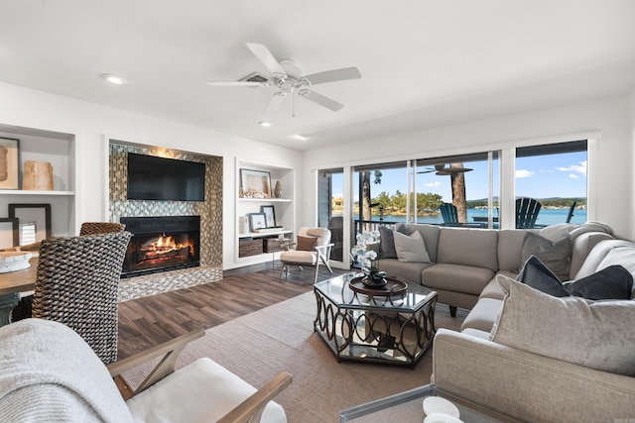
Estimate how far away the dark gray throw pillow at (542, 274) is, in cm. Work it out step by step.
Edges: (520, 270), (570, 294)
Actual size ≈ 27.9 cm
Size in the image = √((570 − 520)² + (294 − 270)²) = 55 px
Focal length ≈ 280 px
Depth = focal length × actual size ÷ size in the image = 280 × 27.9 ÷ 55 = 142.0 cm
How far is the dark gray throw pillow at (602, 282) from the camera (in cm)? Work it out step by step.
Edges: (564, 284), (633, 283)
Actual size ≈ 31.6 cm
Size in the image = √((633 − 564)² + (284 − 283)²) = 69 px
Depth = focal length × actual size ÷ size in the image = 280 × 31.6 ÷ 69 = 128.2 cm
